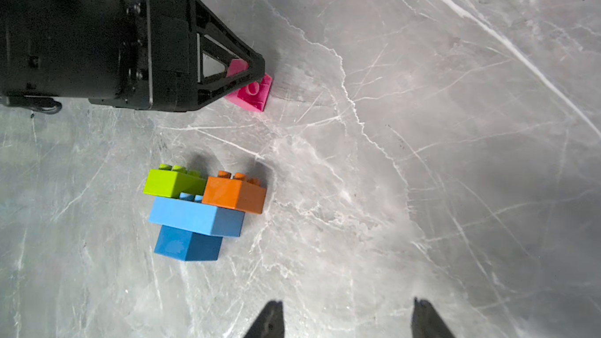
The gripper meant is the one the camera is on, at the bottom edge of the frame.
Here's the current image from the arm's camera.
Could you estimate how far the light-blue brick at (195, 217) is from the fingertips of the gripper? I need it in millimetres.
around 159 mm
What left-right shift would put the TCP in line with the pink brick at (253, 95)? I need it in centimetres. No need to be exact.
left: 8 cm
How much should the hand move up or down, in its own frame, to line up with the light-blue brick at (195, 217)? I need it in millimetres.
down: 50 mm
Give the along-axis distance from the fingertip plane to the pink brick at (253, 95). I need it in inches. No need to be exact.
around 7 in
